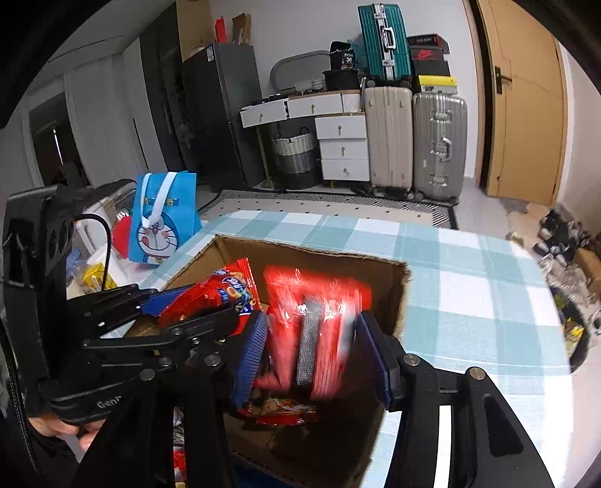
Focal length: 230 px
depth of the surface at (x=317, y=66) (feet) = 6.3
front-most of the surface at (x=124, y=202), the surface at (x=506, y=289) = surface at (x=506, y=289)
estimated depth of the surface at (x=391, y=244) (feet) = 1.3
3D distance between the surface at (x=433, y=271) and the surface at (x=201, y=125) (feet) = 10.1
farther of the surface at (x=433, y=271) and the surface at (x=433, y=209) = surface at (x=433, y=209)
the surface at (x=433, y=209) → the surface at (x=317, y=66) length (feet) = 6.6
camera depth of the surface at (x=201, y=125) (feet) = 7.6
